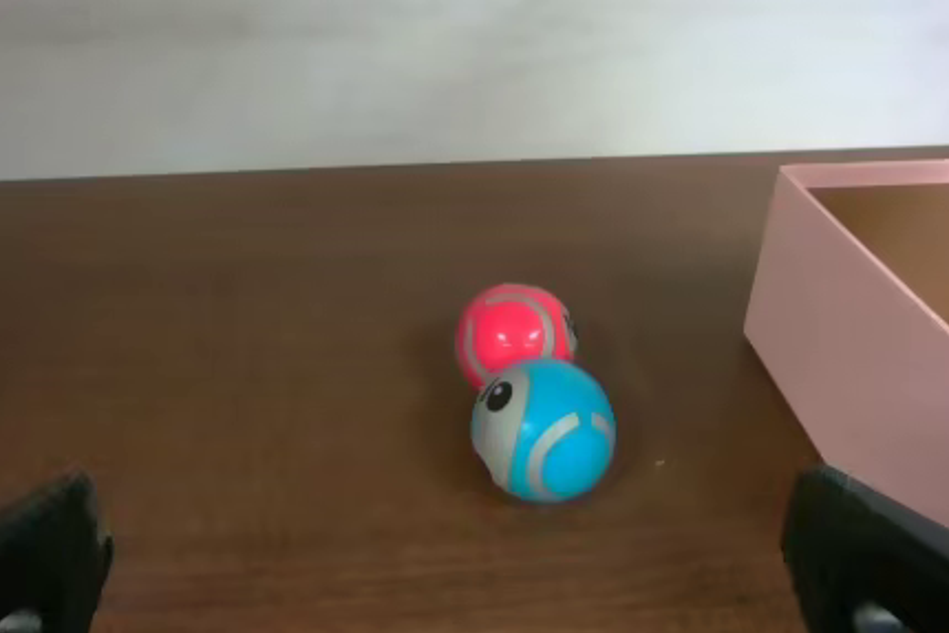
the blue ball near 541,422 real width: 0.056 m
